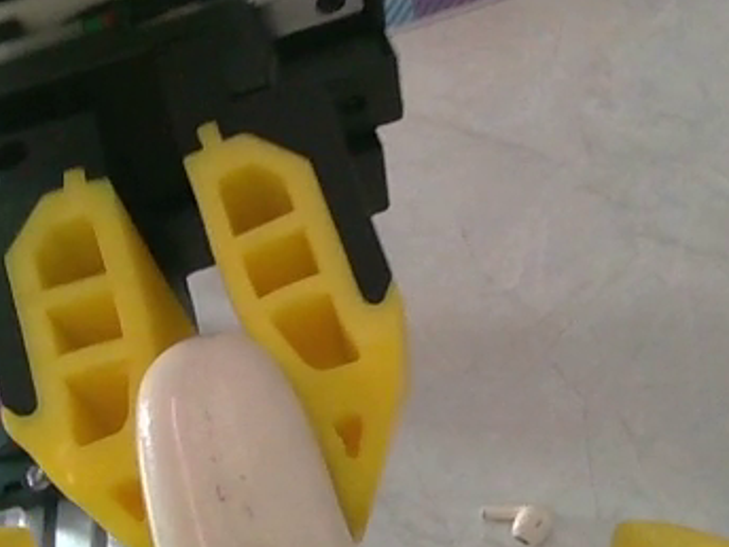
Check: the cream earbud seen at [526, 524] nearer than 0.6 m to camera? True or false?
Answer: True.
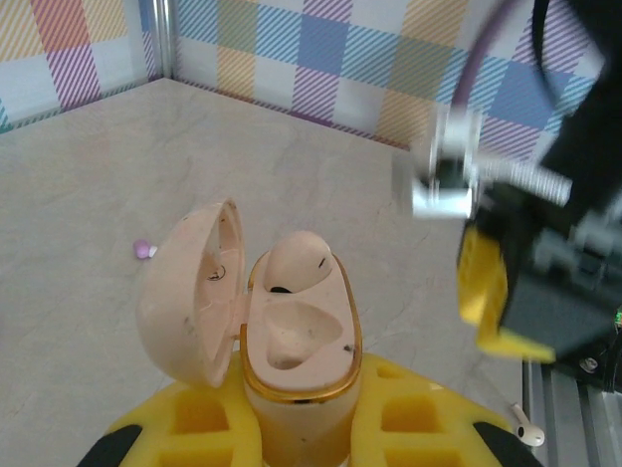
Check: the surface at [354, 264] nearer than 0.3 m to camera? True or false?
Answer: False.
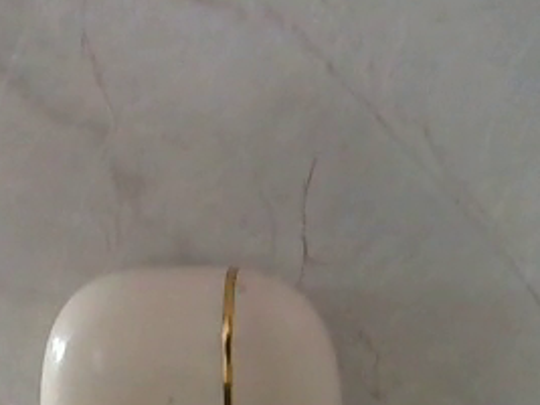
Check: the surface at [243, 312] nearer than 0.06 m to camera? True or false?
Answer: False.
